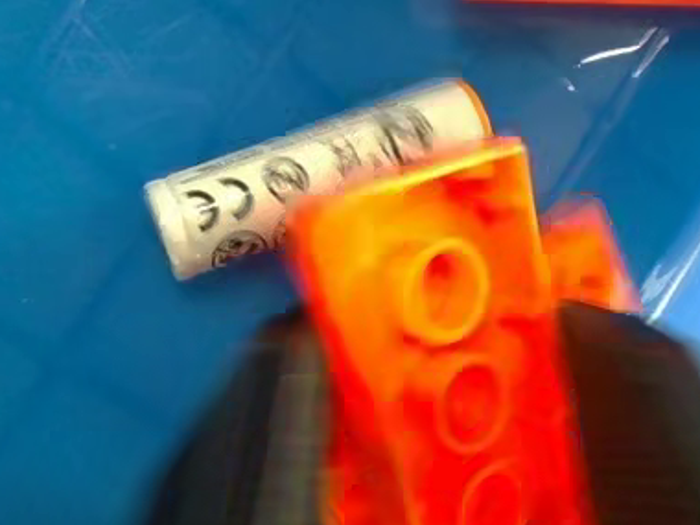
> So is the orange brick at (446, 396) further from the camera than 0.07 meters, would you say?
Yes
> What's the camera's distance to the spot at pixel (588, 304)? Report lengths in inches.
About 3.9 inches.
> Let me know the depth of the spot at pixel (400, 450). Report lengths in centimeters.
Close to 9.0 centimeters.
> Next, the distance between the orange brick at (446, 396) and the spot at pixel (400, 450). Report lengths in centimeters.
They're about 0.9 centimeters apart.
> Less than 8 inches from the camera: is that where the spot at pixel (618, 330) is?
Yes
